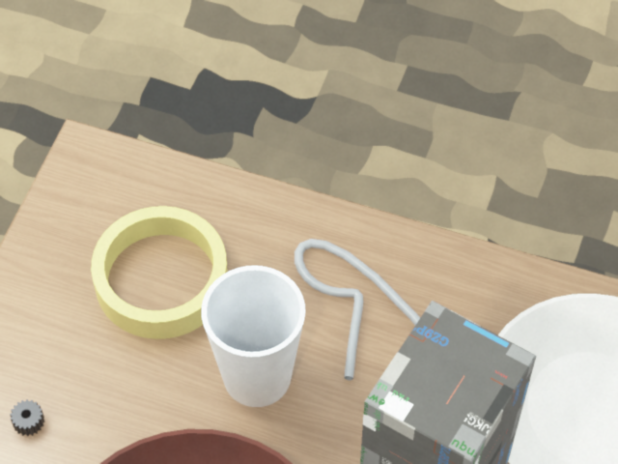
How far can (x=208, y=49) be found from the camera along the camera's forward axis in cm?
226.2

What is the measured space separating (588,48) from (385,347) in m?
1.269

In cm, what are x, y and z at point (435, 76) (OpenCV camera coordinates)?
(18.0, -21.9, 223.7)

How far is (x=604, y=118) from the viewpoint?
2199 mm

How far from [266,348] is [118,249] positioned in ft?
0.435

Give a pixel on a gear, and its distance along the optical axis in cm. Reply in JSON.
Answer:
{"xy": [29, 413], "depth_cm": 105.8}

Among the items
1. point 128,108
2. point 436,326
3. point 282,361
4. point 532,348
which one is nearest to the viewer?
point 436,326

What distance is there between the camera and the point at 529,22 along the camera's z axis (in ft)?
7.511

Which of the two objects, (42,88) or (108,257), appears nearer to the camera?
(108,257)

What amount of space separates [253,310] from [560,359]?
8.44 inches

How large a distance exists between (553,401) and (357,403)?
0.132m

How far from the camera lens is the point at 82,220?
1146mm

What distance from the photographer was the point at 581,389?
1071mm

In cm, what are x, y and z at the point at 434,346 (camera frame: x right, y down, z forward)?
(6.8, 6.3, 86.4)

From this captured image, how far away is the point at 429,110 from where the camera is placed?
220.6 cm

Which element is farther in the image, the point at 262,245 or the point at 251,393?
the point at 262,245

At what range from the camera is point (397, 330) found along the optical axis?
1.099 m

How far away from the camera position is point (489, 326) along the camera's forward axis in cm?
110.1
